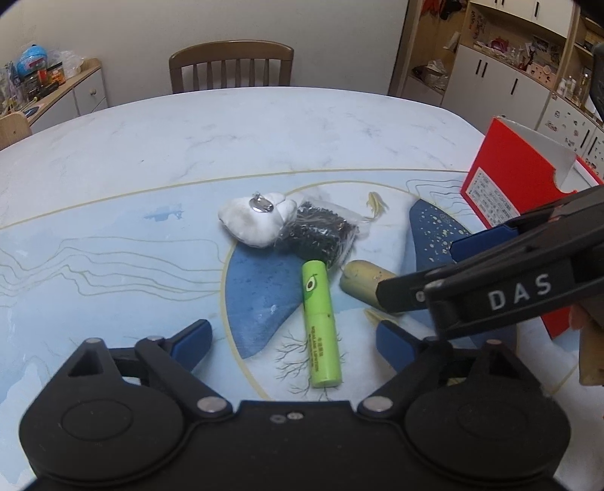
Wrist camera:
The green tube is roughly 0.017 m across.
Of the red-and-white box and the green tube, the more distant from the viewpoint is the red-and-white box.
